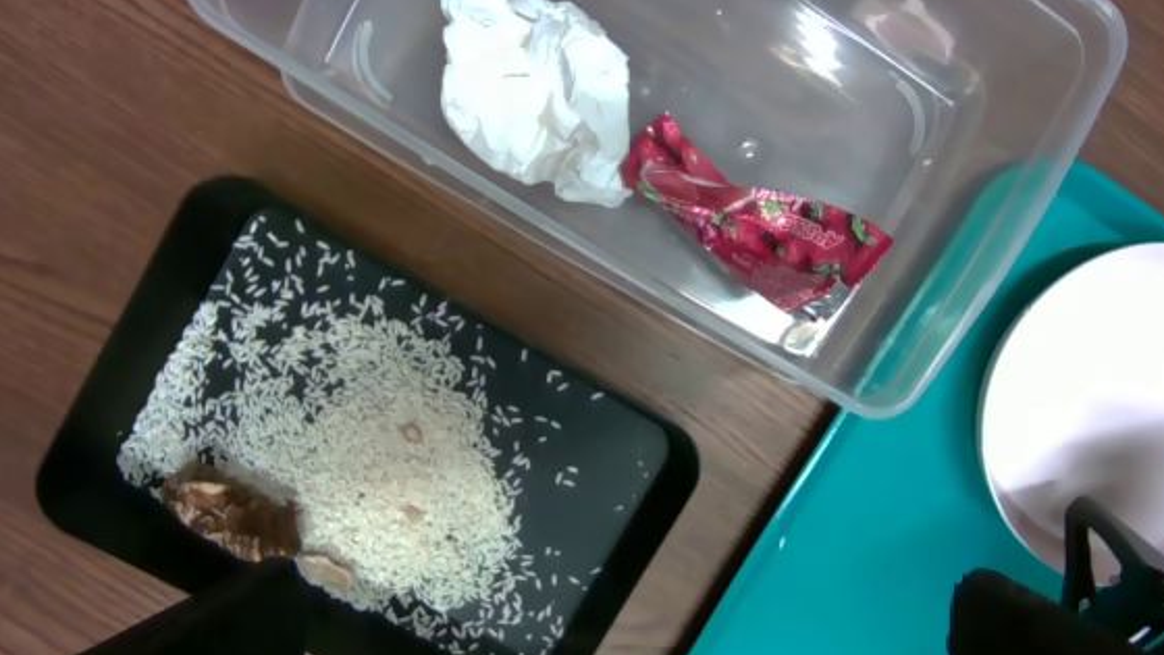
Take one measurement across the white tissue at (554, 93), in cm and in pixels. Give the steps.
Actual size ≈ 8.5 cm
Edges: (441, 96), (628, 92)
Size in pixels = √((628 - 441)² + (96 - 92)²) = 187 px
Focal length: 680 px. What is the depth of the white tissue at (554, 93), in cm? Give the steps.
Depth = focal length × actual size / size in pixels = 680 × 8.5 / 187 = 30.9 cm
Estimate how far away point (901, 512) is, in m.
0.374
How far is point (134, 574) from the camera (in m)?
0.352
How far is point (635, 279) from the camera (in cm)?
34.8
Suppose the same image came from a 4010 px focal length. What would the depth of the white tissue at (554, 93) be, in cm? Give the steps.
Depth = focal length × actual size / size in pixels = 4010 × 8.5 / 187 = 182.3 cm
